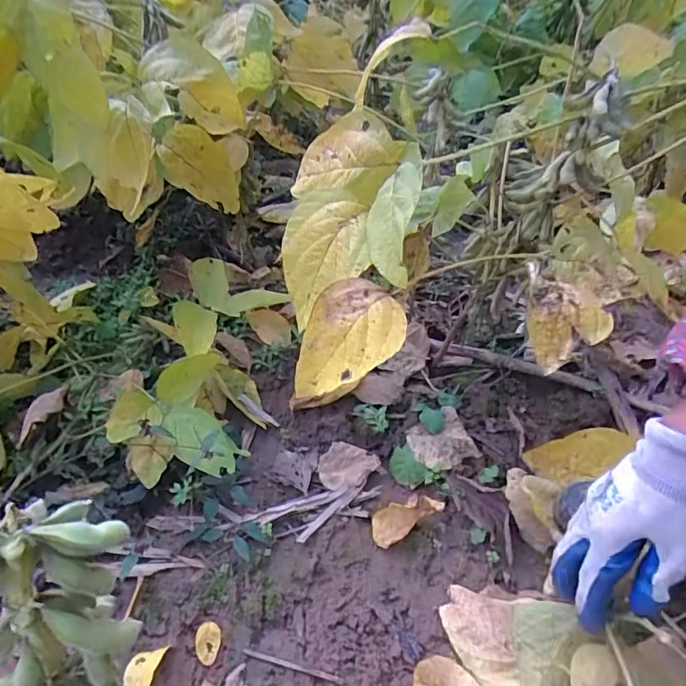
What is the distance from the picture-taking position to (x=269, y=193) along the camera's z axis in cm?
123.8

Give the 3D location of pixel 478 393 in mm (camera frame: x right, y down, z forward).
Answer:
(191, 72, 730)

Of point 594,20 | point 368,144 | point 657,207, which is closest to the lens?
point 368,144

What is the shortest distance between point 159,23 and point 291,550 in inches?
25.90

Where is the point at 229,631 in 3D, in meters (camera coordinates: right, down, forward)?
(-0.112, 0.284, 0.510)

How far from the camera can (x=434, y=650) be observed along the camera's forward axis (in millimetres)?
487

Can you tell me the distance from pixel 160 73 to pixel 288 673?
0.606 metres

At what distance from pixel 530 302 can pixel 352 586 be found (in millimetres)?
344

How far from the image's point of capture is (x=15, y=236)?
52.2cm

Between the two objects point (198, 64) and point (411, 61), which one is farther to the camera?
point (411, 61)

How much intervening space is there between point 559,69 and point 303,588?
2.715ft

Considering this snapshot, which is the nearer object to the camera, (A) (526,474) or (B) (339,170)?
(B) (339,170)

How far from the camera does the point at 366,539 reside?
58.7cm

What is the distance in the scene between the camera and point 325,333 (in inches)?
17.46

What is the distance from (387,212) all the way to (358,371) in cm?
13.4

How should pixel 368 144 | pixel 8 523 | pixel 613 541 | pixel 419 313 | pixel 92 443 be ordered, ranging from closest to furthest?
pixel 8 523
pixel 613 541
pixel 368 144
pixel 92 443
pixel 419 313

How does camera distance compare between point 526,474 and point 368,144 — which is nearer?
point 368,144

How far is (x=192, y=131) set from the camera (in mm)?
667

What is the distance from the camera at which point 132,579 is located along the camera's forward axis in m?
0.542

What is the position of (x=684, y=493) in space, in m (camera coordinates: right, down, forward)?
(0.214, 0.095, 0.326)

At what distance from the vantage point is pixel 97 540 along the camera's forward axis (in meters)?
0.208

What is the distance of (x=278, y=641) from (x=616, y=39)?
0.843 meters

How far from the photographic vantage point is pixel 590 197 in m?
0.583
